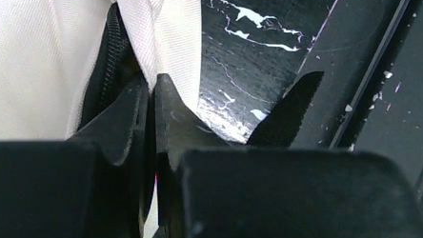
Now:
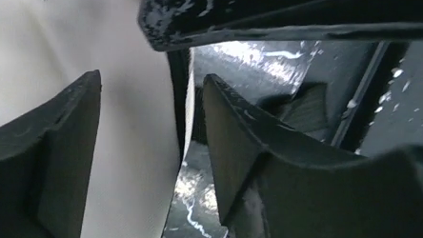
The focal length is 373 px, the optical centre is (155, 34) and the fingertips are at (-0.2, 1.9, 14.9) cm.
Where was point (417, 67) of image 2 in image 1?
[407, 71]
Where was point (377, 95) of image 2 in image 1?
[371, 94]
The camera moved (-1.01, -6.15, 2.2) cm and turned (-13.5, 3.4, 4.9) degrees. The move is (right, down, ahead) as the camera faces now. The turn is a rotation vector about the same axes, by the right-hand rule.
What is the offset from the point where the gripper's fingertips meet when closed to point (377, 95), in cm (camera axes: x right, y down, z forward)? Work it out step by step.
Same point in image 1: (371, 94)
Lens distortion: small
Without the rotation = (371, 94) rotated by (13.5, -3.4, -4.9) degrees = (342, -12)
Shift in y = -12 - 95 = -107 px
Pixels from centre = -12 - 34 = -46 px
Depth = (focal length · move down - pixels from centre · move ahead) / shift = (373 · (-6.15) - (-46) · 2.2) / (-107) = (-2293.95 - (-101.2)) / (-107) = -2192.75 / (-107) = 20.5 cm
Right of the camera ≈ 12.4 cm
Down from the camera ≈ 3.4 cm
Offset = (right, down, depth) - fingertips = (12.4, 3.4, 20.5) - (-0.2, 1.9, 14.9) = (12.6, 1.5, 5.6) cm
Would closing now pinch that exact spot? no
